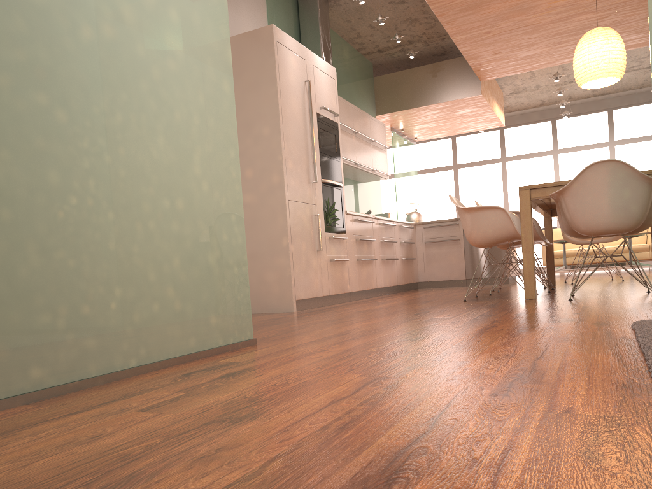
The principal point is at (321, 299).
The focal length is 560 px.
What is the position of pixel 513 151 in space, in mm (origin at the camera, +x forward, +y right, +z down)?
(11803, 4026, -3106)

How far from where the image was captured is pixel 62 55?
5.32 ft

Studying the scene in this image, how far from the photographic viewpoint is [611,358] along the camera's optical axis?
4.97ft

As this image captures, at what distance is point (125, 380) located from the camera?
173 cm

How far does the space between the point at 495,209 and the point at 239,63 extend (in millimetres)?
2358

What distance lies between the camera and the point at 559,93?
9.11 meters

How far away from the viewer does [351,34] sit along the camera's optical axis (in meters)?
7.37

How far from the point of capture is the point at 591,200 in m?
3.56

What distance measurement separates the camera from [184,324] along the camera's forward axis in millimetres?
2040

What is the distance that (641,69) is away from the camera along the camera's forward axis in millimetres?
9619

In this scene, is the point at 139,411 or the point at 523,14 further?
the point at 523,14

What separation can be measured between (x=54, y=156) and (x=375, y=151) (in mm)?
6094

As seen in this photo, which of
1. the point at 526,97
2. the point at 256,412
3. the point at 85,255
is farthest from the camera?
the point at 526,97

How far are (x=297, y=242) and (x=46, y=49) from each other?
3106mm

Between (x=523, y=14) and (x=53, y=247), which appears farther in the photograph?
(x=523, y=14)

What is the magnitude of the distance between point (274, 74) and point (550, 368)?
12.2 feet

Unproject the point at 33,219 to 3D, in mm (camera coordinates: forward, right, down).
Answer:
(1514, -777, -213)

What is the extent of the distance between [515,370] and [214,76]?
5.41ft

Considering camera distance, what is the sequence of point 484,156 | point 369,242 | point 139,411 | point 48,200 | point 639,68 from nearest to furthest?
point 139,411 < point 48,200 < point 369,242 < point 639,68 < point 484,156

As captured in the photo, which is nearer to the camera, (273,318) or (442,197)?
(273,318)

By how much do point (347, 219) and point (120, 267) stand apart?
13.0 feet

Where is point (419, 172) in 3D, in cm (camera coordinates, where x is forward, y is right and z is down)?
(1271, 222, -285)

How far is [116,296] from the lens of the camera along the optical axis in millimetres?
1760
